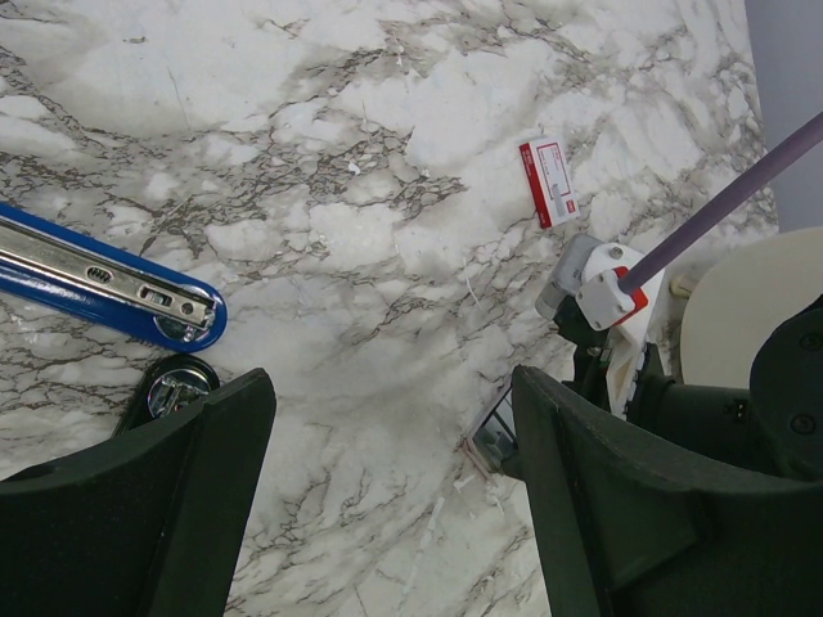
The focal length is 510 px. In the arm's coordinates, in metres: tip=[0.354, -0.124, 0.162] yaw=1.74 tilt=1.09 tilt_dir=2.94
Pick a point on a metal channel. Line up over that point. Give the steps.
Metal channel: pixel (35, 251)
Where the gripper would land: (247, 373)
Offset right in the image ≈ -0.094 m
Offset up in the image ≈ 0.051 m
Image right, in the arm's axes = (cos(yaw), sin(yaw)) = (cos(1.74), sin(1.74)) = (-0.168, 0.986)
Image up, in the arm's axes = (-sin(yaw), cos(yaw)) = (-0.986, -0.168)
Move = offset right · image right + offset up · image up = -0.094 · (-0.168, 0.986) + 0.051 · (-0.986, -0.168) = (-0.034, -0.101) m
Goal = tip + move = (0.354, -0.124) + (-0.034, -0.101) = (0.320, -0.225) m
Length of the move = √((-0.034)² + (-0.101)²) = 0.107 m
Lined up before the move (within 0.02 m)? 0.107 ≥ 0.02, so no
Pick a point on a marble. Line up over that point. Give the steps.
Marble: pixel (310, 154)
Where the gripper would land: (247, 373)
Offset right in the image ≈ 0.032 m
Offset up in the image ≈ 0.127 m
Image right, in the arm's axes = (cos(yaw), sin(yaw)) = (cos(1.74), sin(1.74)) = (-0.168, 0.986)
Image up, in the arm's axes = (-sin(yaw), cos(yaw)) = (-0.986, -0.168)
Move = offset right · image right + offset up · image up = 0.032 · (-0.168, 0.986) + 0.127 · (-0.986, -0.168) = (-0.131, 0.010) m
Goal = tip + move = (0.354, -0.124) + (-0.131, 0.010) = (0.223, -0.114) m
Length of the move = √((-0.131)² + 0.010²) = 0.131 m
Lined up before the move (within 0.02 m)? 0.131 ≥ 0.02, so no
